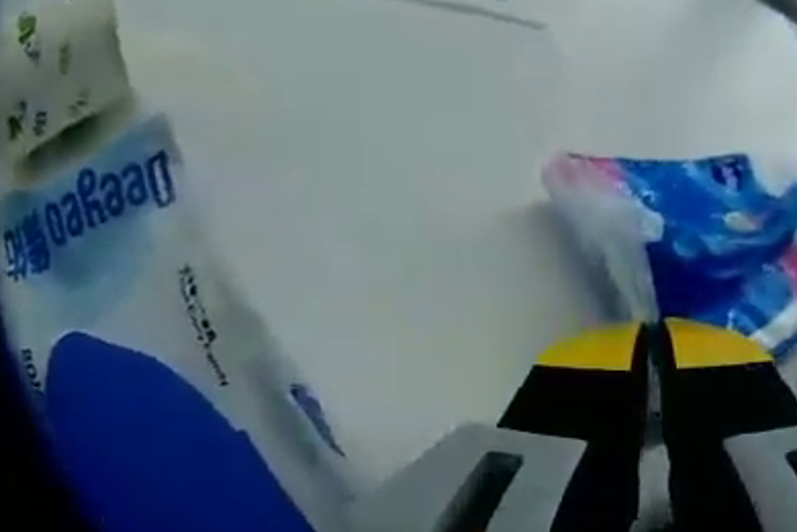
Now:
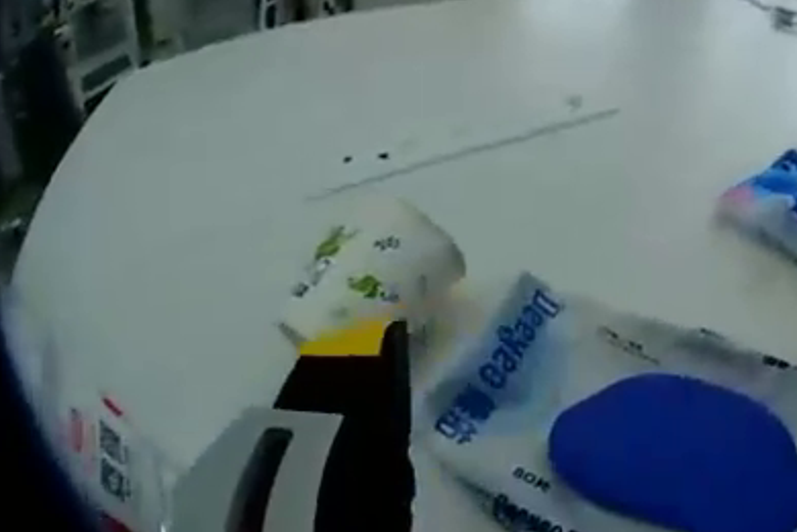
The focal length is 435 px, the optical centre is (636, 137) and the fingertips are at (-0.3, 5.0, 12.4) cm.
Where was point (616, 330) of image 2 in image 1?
[199, 285]
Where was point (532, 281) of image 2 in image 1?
[162, 136]
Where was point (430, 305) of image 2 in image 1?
[71, 96]
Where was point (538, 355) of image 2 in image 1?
[116, 242]
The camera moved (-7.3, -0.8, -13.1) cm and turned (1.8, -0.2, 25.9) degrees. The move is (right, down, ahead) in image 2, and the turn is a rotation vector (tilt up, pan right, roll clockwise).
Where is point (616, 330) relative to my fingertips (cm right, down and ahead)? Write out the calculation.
In image 1: (199, 285)
Lens distortion: too large to triangulate
Depth by eye ~ 19.5 cm
Right of the camera ~ -1.0 cm
Down from the camera ~ 9.3 cm
Offset = (right, down, depth) - fingertips = (-1.0, 9.3, 19.5) - (-0.3, 5.0, 12.4) = (-0.7, 4.3, 7.1) cm
If I closed now, would that point be between the fingertips? no
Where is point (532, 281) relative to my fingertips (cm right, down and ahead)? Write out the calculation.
In image 1: (162, 136)
Lens distortion: too large to triangulate
Depth by eye ~ 20.2 cm
Right of the camera ~ -5.1 cm
Down from the camera ~ 7.1 cm
Offset = (right, down, depth) - fingertips = (-5.1, 7.1, 20.2) - (-0.3, 5.0, 12.4) = (-4.8, 2.1, 7.8) cm
If I closed now, would that point be between the fingertips? no
